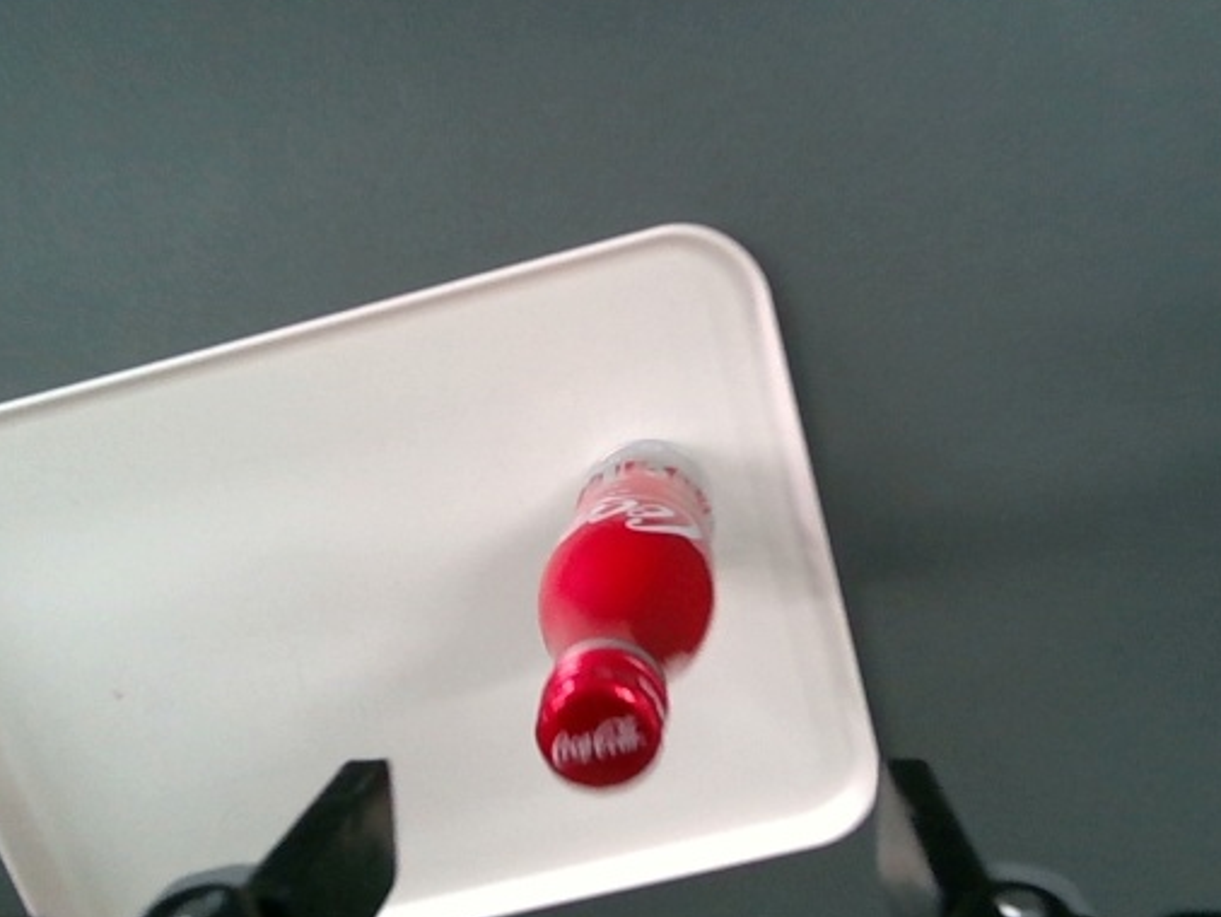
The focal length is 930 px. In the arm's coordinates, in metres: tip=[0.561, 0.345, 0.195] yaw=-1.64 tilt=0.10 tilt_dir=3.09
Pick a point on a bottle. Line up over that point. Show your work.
Bottle: pixel (628, 587)
Going straight down, the gripper lands at: (632, 729)
Error right in the picture ≈ -0.004 m
Error up in the picture ≈ 0.010 m
Picture right, in the arm's axes = (cos(yaw), sin(yaw)) = (cos(-1.64), sin(-1.64)) = (-0.069, -0.998)
Picture up, in the arm's axes = (-sin(yaw), cos(yaw)) = (0.998, -0.069)
Move = error right · picture right + error up · picture up = -0.004 · (-0.069, -0.998) + 0.010 · (0.998, -0.069) = (0.010, 0.003) m
Goal = tip + move = (0.561, 0.345) + (0.010, 0.003) = (0.571, 0.348) m
Distance to move = √(0.010² + 0.003²) = 0.010 m
Lined up already (within 0.02 m)? 0.010 < 0.02, so yes
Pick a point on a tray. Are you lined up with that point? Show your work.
Tray: pixel (225, 573)
Going straight down, the gripper lands at: (632, 729)
Error right in the picture ≈ -0.166 m
Error up in the picture ≈ -0.028 m, ignoring height (the point only appears above the landing spot because of the viewpoint)
Picture right, in the arm's axes = (cos(yaw), sin(yaw)) = (cos(-1.64), sin(-1.64)) = (-0.069, -0.998)
Picture up, in the arm's axes = (-sin(yaw), cos(yaw)) = (0.998, -0.069)
Move = error right · picture right + error up · picture up = -0.166 · (-0.069, -0.998) + (-0.028) · (0.998, -0.069) = (-0.016, 0.168) m
Goal = tip + move = (0.561, 0.345) + (-0.016, 0.168) = (0.545, 0.513) m
Distance to move = √((-0.016)² + 0.168²) = 0.169 m
Lined up (within 0.02 m)? 0.169 ≥ 0.02, so no
